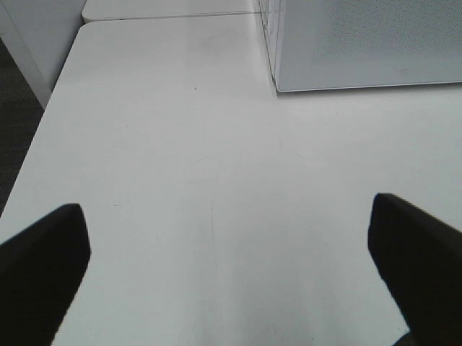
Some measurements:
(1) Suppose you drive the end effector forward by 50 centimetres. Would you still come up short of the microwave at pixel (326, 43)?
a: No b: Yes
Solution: a
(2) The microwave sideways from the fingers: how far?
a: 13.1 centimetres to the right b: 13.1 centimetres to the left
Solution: a
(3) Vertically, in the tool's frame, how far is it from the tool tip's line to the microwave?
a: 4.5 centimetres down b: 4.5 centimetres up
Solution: b
